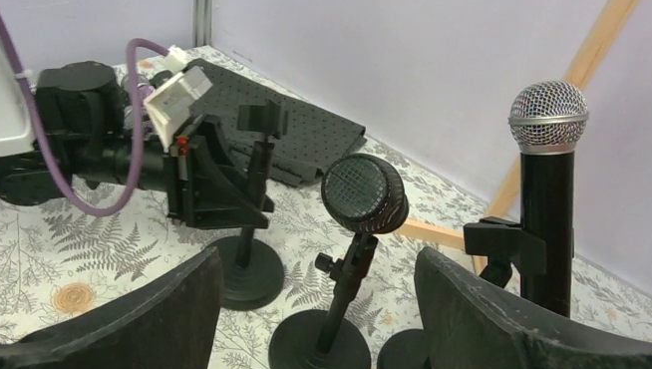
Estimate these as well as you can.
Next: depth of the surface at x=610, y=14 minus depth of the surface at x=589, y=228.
Roughly -26.1 centimetres.
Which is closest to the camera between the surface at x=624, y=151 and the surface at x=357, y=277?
The surface at x=357, y=277.
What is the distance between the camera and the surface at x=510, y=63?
Roughly 68.7 centimetres.
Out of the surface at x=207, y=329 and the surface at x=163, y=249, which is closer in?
The surface at x=207, y=329.
